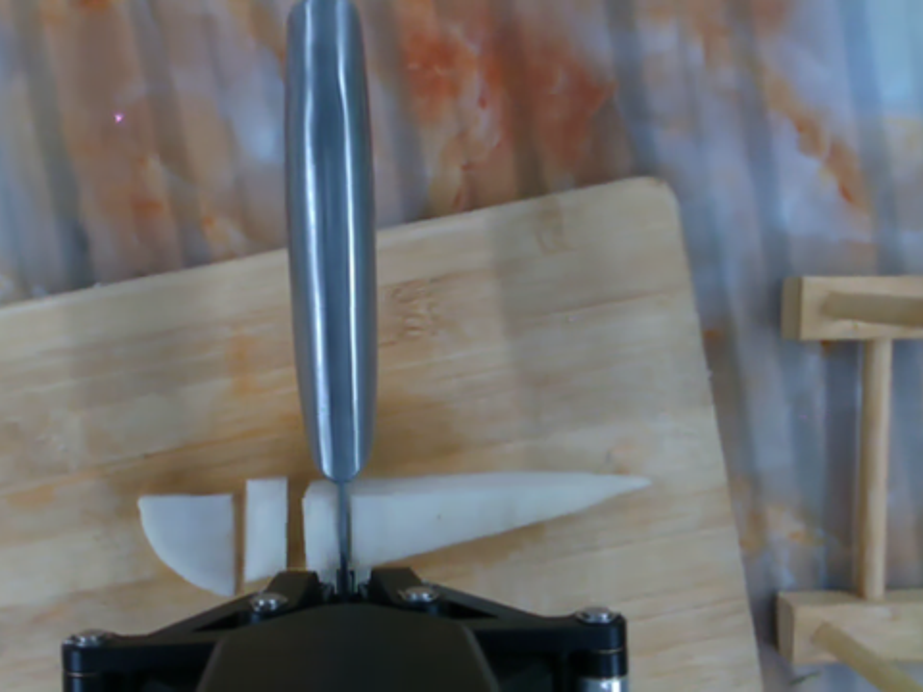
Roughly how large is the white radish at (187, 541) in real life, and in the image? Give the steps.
Actual size ≈ 2.8 cm
Edge pixels: (186, 497), (188, 582)
Apparent size = √((188 − 186)² + (582 − 497)²) = 85 px
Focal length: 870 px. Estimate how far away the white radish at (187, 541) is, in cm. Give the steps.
Depth = focal length × actual size / apparent size = 870 × 2.8 / 85 = 28.7 cm
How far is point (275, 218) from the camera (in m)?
0.31
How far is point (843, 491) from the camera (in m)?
0.32
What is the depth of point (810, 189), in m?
0.31
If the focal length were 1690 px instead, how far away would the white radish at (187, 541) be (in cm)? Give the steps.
Depth = focal length × actual size / apparent size = 1690 × 2.8 / 85 = 55.7 cm
